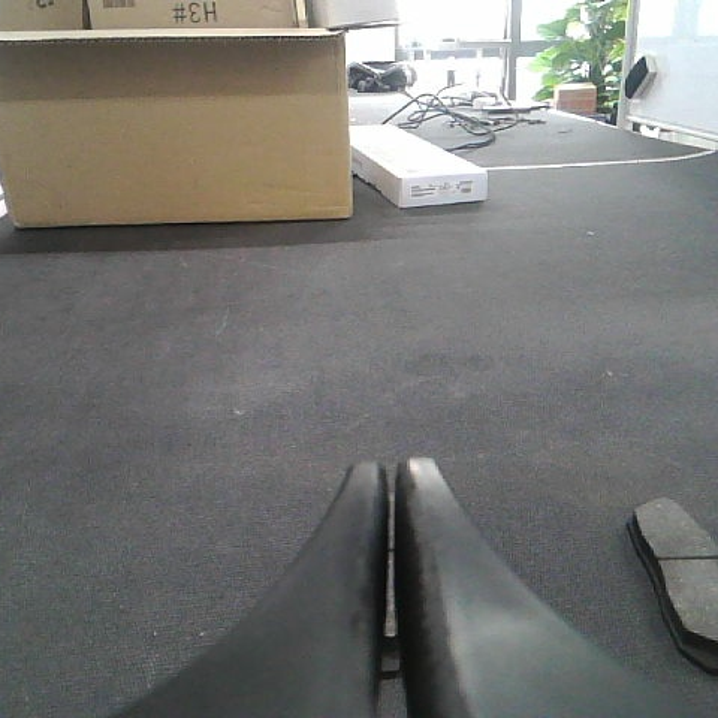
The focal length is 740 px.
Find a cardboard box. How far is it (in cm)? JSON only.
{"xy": [148, 126], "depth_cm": 97.2}
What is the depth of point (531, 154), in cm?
156.1
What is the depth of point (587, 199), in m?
1.14
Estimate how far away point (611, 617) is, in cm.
34.1
